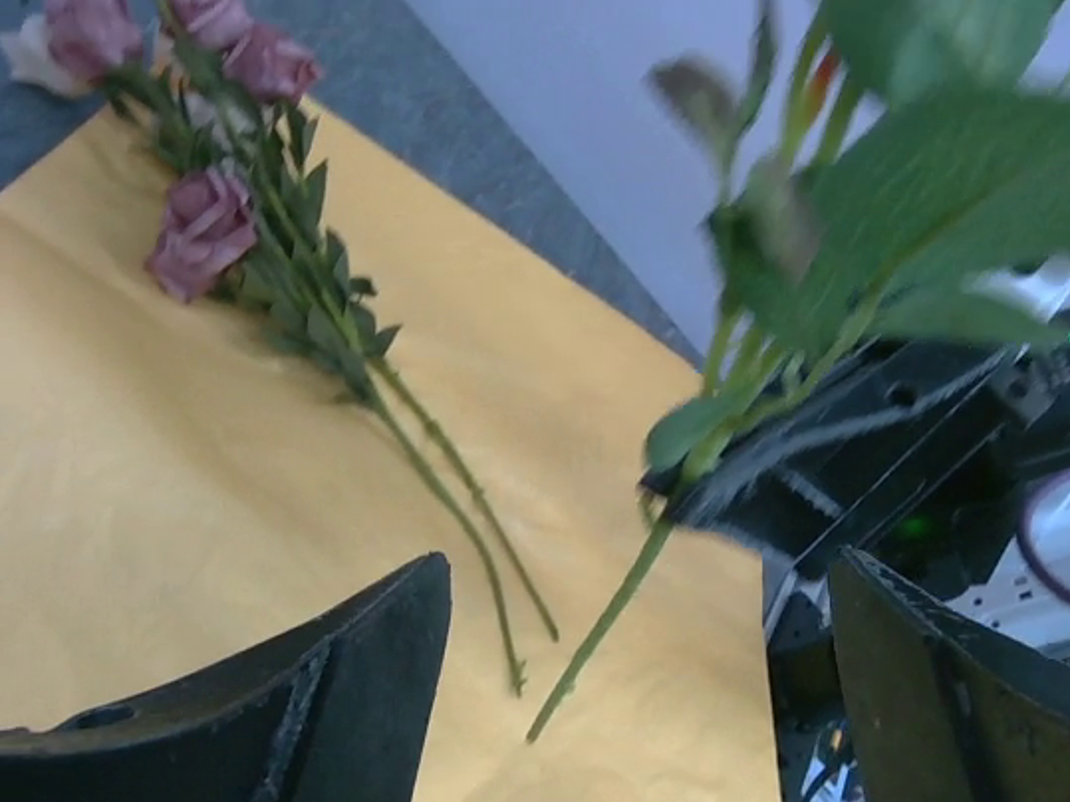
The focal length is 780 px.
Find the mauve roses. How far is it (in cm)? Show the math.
Position in the image: (207, 227)
Endpoints: (185, 301), (226, 172)
Size in the image = √((226 - 185)² + (301 - 172)²) = 135 px
Actual size ≈ 7.7 cm
Depth = focal length × actual size / size in the image = 780 × 7.7 / 135 = 44.5 cm
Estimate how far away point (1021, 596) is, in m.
0.476
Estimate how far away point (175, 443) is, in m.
0.380
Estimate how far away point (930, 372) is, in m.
0.223
